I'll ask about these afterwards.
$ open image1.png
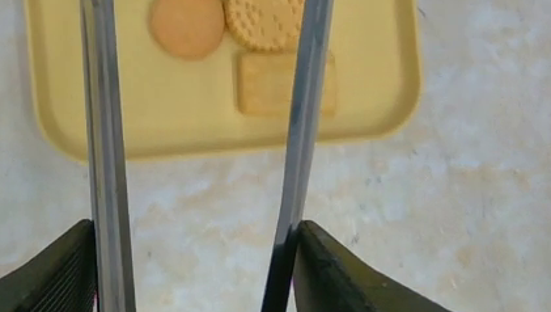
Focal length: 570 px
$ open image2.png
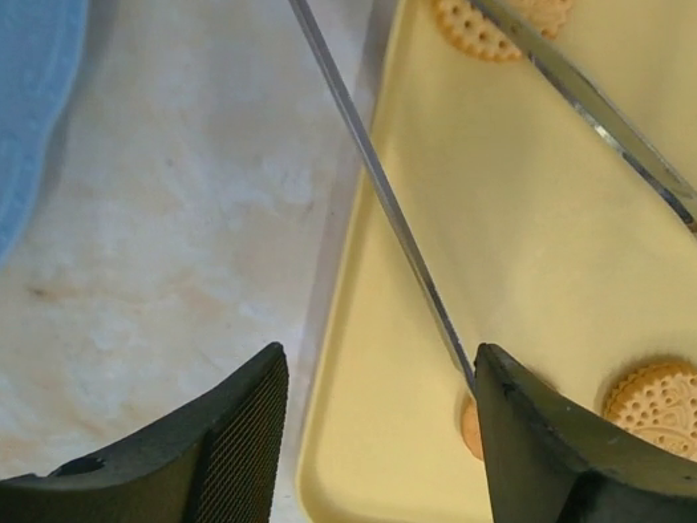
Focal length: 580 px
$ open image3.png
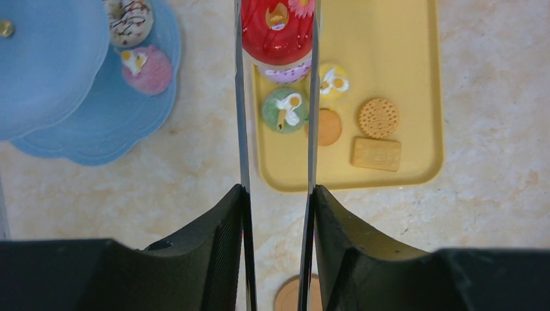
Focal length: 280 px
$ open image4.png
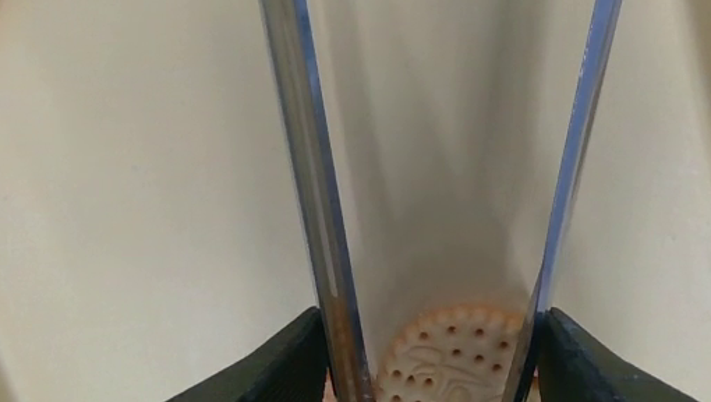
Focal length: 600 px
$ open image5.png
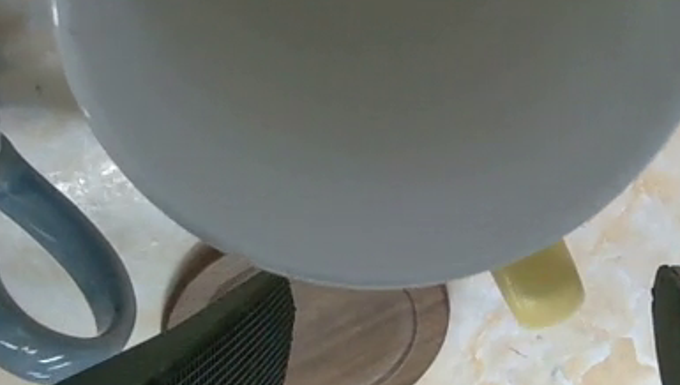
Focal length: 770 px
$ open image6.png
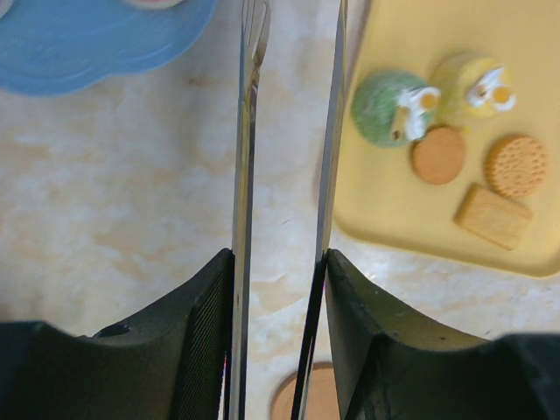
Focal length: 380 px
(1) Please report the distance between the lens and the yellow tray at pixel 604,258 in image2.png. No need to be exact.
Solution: approximately 22 cm
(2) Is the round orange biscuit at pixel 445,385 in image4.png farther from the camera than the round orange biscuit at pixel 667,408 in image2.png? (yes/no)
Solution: no
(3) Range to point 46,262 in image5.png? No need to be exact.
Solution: approximately 23 cm
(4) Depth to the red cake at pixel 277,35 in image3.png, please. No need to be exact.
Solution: approximately 18 cm
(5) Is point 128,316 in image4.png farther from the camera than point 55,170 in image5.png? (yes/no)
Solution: no
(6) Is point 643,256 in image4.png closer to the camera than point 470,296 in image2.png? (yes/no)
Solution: yes
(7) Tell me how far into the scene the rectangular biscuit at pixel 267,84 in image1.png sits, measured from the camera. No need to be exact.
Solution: approximately 32 cm
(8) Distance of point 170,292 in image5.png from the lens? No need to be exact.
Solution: approximately 24 cm
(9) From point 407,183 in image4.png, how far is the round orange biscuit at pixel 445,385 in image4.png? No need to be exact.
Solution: approximately 5 cm
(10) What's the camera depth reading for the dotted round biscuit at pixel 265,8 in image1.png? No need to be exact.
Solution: approximately 32 cm
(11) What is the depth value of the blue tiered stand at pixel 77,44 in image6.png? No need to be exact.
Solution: approximately 24 cm
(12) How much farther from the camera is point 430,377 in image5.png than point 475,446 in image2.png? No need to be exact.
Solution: 4 cm
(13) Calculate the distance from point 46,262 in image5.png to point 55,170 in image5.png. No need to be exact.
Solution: approximately 3 cm
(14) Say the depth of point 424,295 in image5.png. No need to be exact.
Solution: approximately 25 cm
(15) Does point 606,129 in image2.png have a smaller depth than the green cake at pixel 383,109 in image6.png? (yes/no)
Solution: yes
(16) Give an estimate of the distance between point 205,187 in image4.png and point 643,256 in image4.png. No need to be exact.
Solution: approximately 12 cm
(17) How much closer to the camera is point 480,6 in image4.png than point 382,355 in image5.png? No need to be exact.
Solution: 11 cm
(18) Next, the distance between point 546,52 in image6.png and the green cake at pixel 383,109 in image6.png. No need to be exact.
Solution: approximately 15 cm
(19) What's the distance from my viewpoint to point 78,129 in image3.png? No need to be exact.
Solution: approximately 35 cm
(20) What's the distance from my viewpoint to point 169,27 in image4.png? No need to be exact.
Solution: approximately 16 cm
